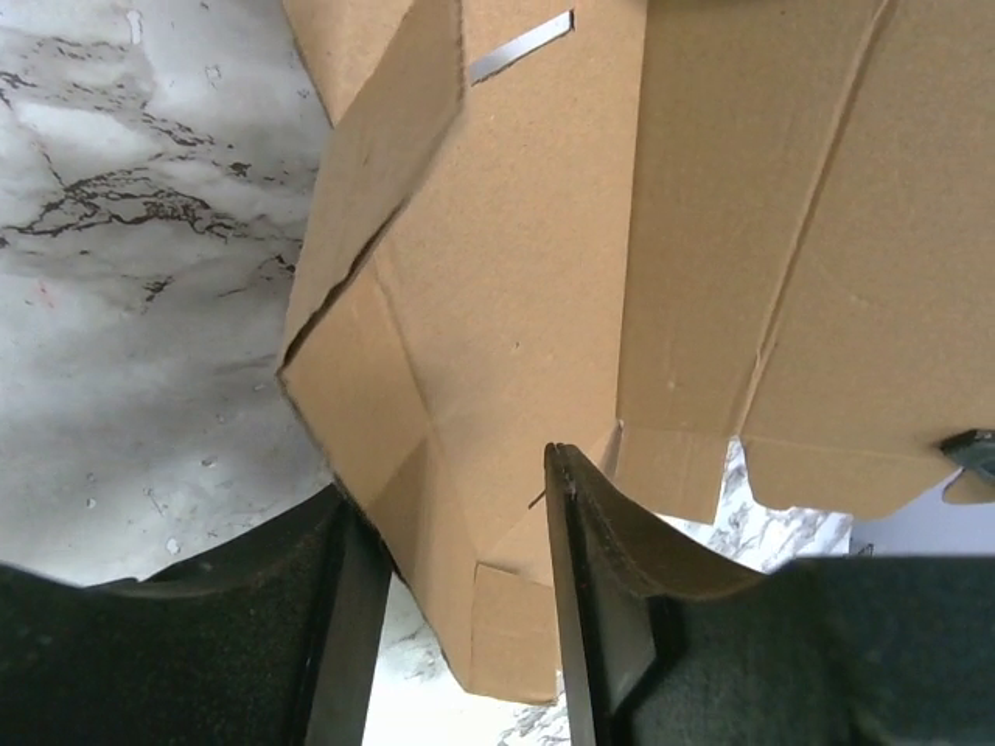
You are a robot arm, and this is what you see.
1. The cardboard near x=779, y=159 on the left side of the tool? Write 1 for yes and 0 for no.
0
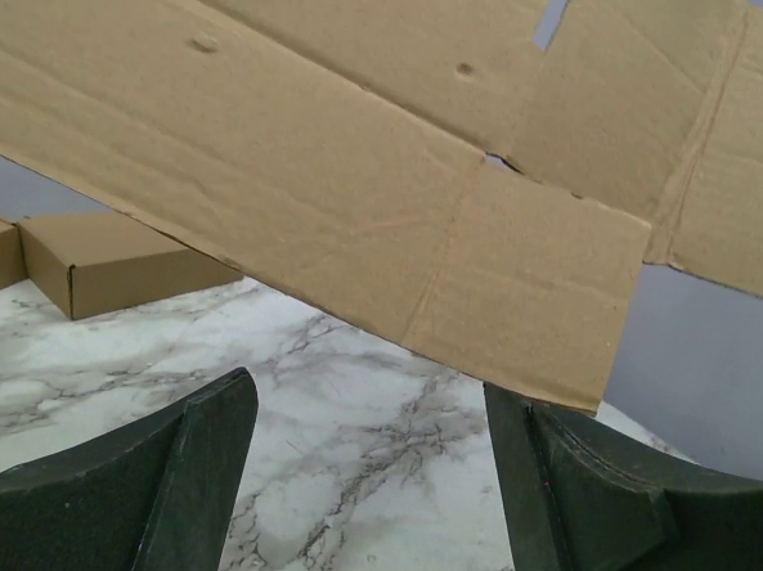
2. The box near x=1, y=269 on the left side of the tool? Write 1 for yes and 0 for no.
1
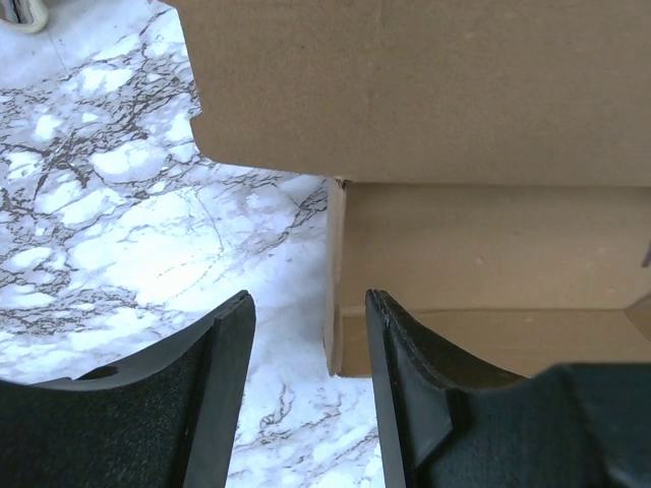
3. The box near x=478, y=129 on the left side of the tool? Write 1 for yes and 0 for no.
0
